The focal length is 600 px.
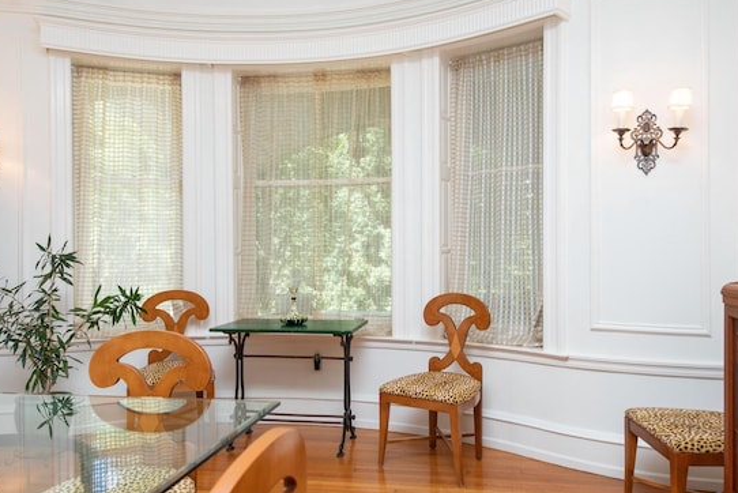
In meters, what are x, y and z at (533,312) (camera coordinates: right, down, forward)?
(1.06, 0.43, 3.87)

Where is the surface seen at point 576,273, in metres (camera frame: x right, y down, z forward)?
(1.21, 0.16, 3.52)

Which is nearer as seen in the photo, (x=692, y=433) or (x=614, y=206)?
(x=692, y=433)

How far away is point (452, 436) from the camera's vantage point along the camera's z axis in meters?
3.26

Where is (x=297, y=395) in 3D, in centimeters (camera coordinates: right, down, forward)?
(-54, 112, 446)

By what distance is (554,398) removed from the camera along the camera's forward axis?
361cm

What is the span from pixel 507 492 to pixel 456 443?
35 centimetres

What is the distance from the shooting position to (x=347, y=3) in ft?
14.4

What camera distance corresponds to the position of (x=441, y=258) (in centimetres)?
418

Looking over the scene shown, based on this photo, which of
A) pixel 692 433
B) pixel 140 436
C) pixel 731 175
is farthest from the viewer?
pixel 731 175

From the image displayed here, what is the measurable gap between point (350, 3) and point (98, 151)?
215 cm

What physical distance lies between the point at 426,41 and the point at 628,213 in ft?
5.72

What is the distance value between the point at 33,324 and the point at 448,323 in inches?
107

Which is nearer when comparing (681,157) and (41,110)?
(681,157)

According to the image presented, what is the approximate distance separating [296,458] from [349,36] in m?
3.88

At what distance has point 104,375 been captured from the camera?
212cm

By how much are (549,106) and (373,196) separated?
1.43m

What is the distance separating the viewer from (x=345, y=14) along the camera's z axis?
169 inches

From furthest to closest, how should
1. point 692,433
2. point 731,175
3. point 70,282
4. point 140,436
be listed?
1. point 70,282
2. point 731,175
3. point 692,433
4. point 140,436

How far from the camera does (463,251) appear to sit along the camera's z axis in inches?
165

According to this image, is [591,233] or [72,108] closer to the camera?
[591,233]

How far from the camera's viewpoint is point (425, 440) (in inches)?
157

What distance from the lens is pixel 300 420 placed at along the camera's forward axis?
14.4 feet
